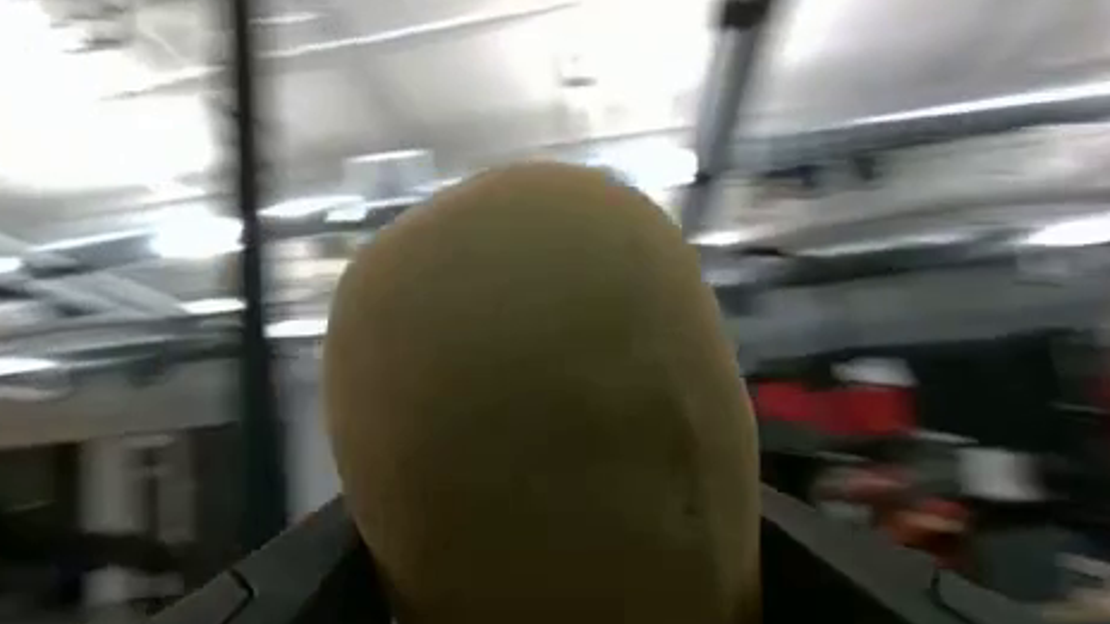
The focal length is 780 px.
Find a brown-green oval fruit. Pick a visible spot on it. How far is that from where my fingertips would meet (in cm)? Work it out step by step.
Where the fingertips would meet: pixel (550, 507), depth ≈ 10.9 cm
Brown-green oval fruit: pixel (544, 431), depth ≈ 7.7 cm
Forward = object depth - fingertip depth = 7.7 - 10.9 = -3.2 cm
Right of the fingertips ≈ -0.4 cm
Down from the fingertips ≈ -1.3 cm
Total distance = sqrt(forward^2 + right^2 + down^2) = sqrt((-3.2)^2 + (-0.4)^2 + (-1.3)^2) = 3.5 cm
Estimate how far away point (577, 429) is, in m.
0.076
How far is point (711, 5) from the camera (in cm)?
289.5
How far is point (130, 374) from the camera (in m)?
4.920
